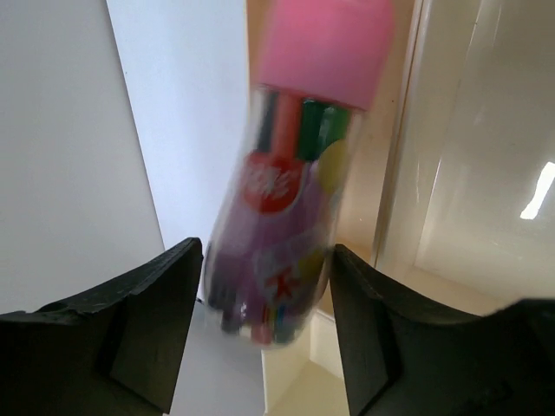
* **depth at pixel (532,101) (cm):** 15.0
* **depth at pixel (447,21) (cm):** 11.7
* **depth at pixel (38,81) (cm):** 28.6
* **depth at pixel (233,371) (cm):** 41.6
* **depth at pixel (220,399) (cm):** 38.7
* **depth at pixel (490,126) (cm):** 16.3
